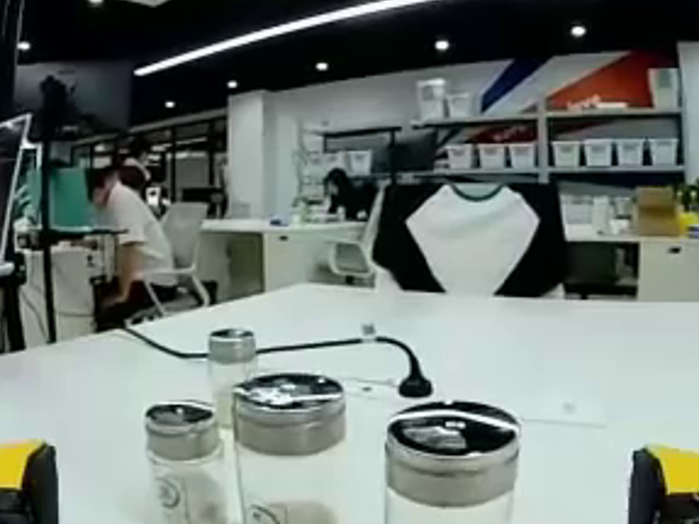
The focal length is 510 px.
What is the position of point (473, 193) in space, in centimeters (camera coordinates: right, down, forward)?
(31.0, -16.8, 125.0)

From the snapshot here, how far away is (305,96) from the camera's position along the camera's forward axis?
5776 millimetres

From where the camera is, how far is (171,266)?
8.446 ft

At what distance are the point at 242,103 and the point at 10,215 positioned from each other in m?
5.39

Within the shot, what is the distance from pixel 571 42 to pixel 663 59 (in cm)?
101.5

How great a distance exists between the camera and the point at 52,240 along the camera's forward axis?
1.78 meters

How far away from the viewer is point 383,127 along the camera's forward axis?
17.881ft

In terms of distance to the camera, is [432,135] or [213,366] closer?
[213,366]

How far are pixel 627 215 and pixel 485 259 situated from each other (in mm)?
2232

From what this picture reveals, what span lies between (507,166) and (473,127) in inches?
23.13

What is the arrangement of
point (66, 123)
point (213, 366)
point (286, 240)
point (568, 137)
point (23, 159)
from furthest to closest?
point (568, 137)
point (286, 240)
point (66, 123)
point (23, 159)
point (213, 366)

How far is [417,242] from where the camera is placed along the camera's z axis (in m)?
1.24

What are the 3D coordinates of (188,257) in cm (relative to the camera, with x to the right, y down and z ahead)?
(-85.7, -1.9, 266.0)

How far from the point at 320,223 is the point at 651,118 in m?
3.30

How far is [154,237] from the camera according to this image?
247.5 centimetres

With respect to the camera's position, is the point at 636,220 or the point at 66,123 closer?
the point at 66,123

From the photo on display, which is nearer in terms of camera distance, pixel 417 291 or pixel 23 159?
pixel 23 159

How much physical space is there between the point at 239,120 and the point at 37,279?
13.870 feet

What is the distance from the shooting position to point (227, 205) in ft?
19.07

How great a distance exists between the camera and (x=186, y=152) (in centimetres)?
577.7

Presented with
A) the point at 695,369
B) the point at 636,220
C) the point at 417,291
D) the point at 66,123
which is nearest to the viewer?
the point at 695,369

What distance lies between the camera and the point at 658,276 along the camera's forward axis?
236.9cm

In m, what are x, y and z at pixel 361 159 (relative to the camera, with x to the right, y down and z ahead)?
(0.132, -1.102, 5.477)
